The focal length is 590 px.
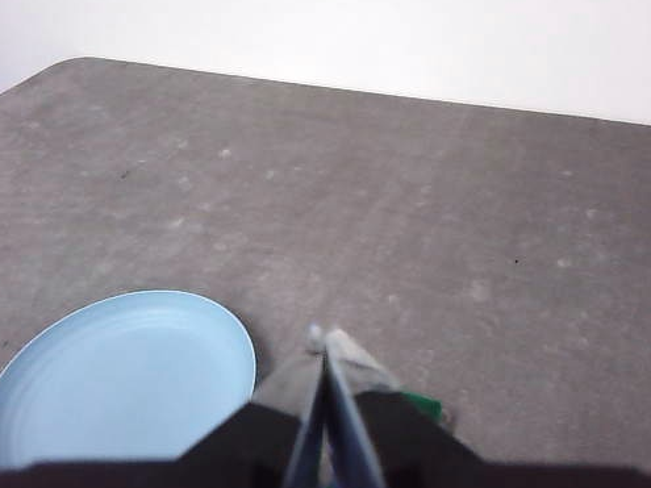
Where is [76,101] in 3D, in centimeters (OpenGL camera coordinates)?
(-37.3, 21.3, -88.9)

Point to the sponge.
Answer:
(424,405)

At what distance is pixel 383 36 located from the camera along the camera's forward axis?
78.6cm

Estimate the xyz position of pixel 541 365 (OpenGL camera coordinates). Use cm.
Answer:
(16.6, -9.3, -45.9)

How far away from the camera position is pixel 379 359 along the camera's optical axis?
47.7cm

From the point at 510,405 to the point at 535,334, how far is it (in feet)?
0.24

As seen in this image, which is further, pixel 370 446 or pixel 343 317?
pixel 343 317

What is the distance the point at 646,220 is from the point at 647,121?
0.20m

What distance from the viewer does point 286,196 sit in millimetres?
660

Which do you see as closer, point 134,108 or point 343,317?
point 343,317

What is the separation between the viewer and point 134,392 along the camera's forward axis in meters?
0.46

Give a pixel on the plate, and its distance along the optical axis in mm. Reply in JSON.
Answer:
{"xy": [117, 379], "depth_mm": 474}

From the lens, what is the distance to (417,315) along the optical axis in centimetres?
50.9

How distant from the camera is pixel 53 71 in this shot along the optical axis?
99.0 cm

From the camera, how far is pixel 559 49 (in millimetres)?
704

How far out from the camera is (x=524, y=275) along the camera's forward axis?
1.753 ft

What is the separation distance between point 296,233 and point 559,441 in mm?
311

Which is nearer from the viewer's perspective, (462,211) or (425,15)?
(462,211)

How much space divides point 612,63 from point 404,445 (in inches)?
28.58
